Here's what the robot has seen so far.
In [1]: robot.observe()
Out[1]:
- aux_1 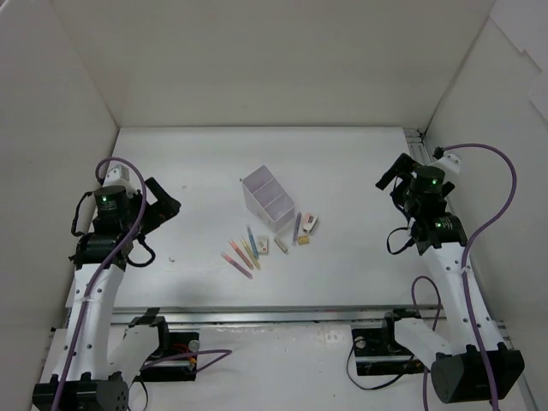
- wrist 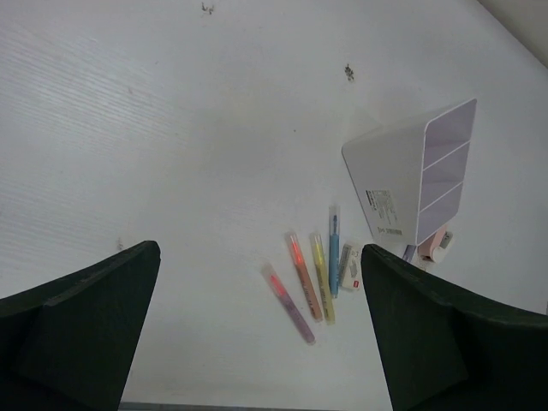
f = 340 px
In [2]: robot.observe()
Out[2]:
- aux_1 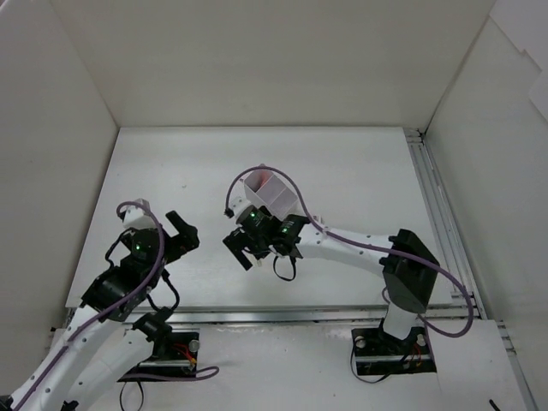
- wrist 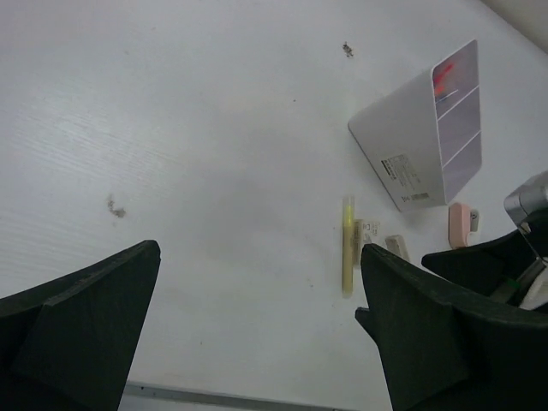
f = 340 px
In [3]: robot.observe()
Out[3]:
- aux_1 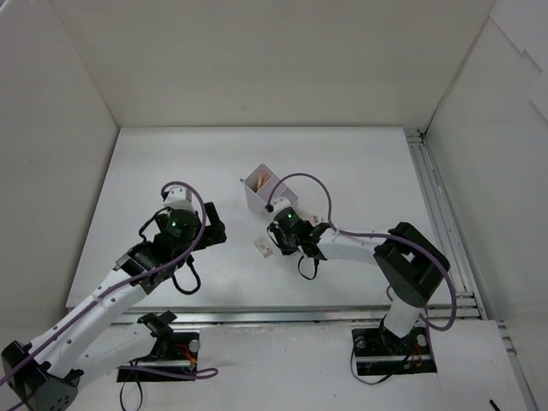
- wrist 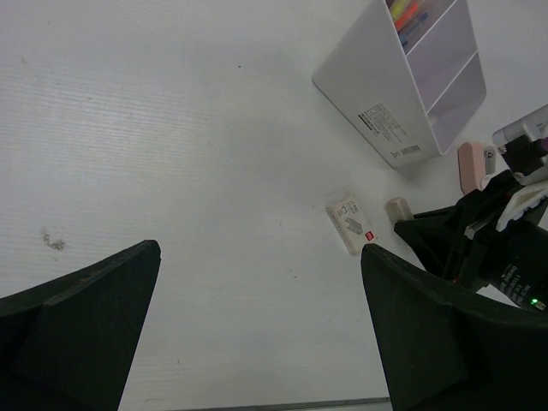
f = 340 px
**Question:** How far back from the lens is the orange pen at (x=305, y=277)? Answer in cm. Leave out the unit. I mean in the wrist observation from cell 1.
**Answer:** 40.6

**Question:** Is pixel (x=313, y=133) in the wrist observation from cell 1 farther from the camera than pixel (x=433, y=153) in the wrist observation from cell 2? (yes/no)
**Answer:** Yes

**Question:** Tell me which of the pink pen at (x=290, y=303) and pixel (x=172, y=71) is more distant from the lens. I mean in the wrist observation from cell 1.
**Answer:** pink pen at (x=290, y=303)

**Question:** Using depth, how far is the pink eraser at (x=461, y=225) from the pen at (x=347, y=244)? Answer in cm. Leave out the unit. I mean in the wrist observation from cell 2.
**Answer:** 18.6

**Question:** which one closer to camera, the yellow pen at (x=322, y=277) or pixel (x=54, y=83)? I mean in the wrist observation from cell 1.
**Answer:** pixel (x=54, y=83)

